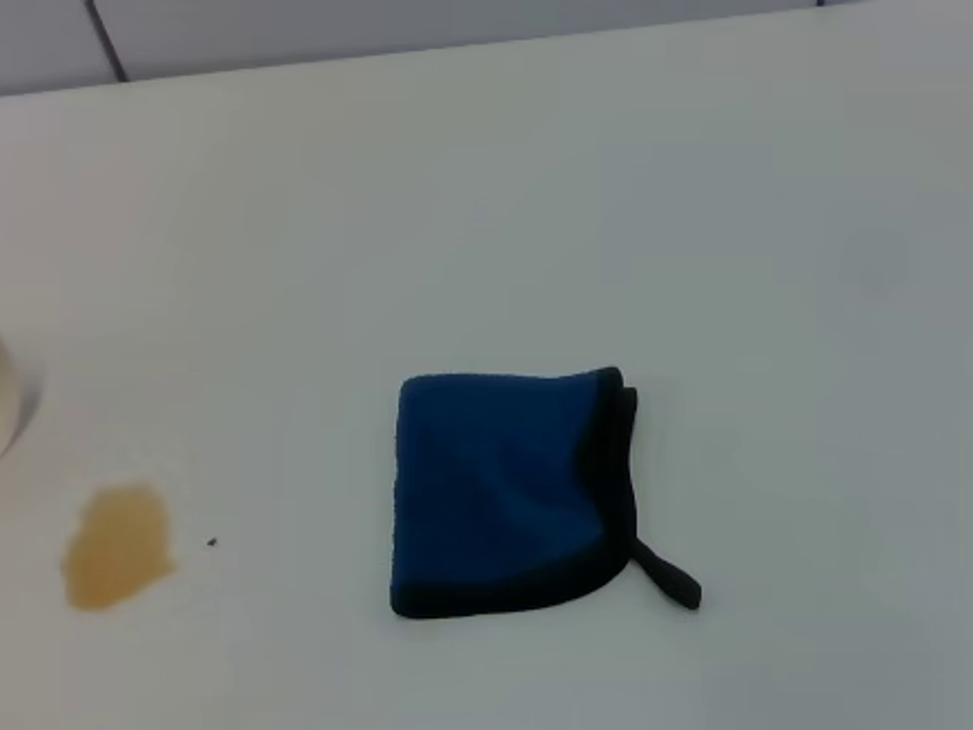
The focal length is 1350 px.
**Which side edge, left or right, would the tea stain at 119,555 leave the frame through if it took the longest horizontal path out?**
Right.

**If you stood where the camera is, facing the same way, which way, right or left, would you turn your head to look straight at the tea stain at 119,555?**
Left.

